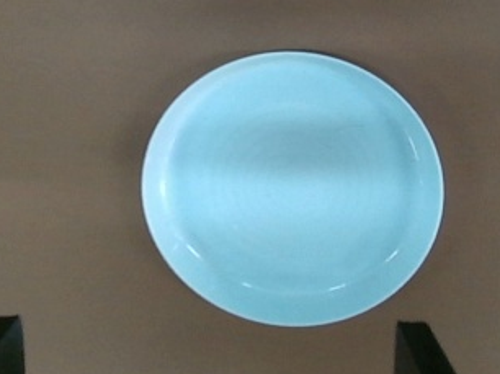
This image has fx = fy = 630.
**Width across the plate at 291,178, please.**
Roughly 18.7 cm.

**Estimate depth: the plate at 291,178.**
The plate at 291,178 sits about 40.3 cm away.

